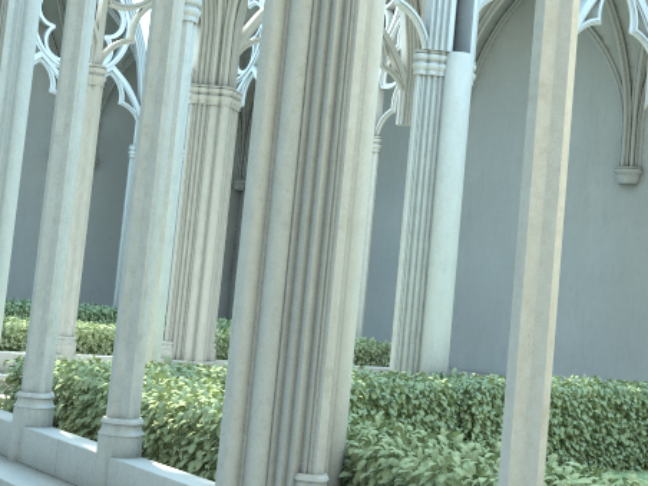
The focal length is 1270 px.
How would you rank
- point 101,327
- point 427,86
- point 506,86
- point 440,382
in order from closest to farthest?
point 440,382
point 427,86
point 101,327
point 506,86

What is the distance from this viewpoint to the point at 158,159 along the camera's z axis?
24.7ft

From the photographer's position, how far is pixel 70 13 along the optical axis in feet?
28.4

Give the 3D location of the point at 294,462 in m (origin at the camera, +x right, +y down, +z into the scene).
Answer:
(-0.13, 1.00, 5.93)

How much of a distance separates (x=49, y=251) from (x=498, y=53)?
1671 cm

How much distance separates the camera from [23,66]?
33.1 ft

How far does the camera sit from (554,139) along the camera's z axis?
4.81 metres

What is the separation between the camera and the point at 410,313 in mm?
12421

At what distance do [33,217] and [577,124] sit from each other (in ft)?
41.4

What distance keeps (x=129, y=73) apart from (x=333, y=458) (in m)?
24.4

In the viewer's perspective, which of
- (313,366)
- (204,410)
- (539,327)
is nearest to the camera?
(539,327)

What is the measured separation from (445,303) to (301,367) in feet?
21.4

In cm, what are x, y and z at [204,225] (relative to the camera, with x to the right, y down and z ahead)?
(-150, -22, 1621)

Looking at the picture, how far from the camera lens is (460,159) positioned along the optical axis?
40.7 ft

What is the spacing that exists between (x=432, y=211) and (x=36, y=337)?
4.96 m

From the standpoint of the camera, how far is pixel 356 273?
20.6 feet

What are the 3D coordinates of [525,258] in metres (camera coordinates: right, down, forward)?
(0.76, 0.06, 4.80)

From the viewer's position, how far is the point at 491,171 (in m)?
23.9

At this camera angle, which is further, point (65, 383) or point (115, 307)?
point (115, 307)

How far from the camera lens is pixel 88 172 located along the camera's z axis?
15449 millimetres

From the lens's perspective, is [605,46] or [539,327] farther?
[605,46]

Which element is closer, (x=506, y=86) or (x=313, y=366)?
(x=313, y=366)

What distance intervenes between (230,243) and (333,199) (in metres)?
25.4
